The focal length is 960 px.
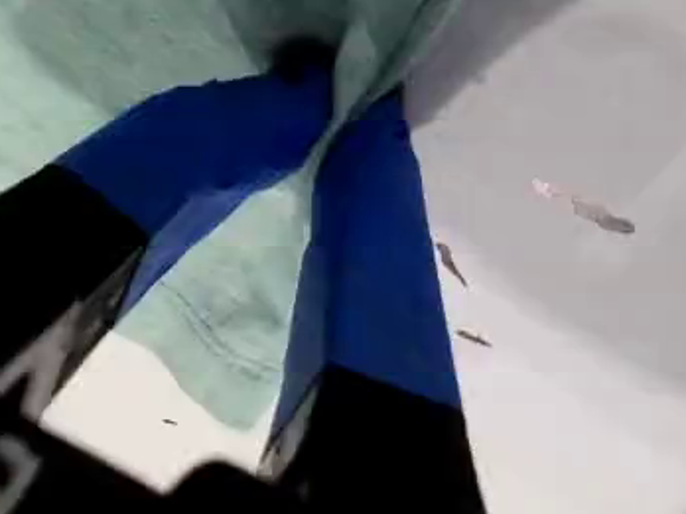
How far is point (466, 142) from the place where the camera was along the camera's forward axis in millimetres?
161

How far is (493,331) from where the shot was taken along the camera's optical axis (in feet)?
0.623

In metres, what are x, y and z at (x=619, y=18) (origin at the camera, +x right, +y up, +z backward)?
(0.040, 0.034, -0.137)

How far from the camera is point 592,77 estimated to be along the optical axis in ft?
0.477

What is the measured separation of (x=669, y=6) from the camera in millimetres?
134

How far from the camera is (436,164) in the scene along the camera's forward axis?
0.545ft

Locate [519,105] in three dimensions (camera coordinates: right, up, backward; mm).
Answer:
(28, 24, -154)

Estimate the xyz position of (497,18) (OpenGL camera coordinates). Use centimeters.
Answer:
(2.3, 3.6, -14.4)

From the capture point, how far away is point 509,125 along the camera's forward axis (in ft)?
0.513

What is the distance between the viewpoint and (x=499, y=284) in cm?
18.1

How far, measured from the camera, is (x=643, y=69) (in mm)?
142

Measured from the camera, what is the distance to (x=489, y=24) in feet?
0.476
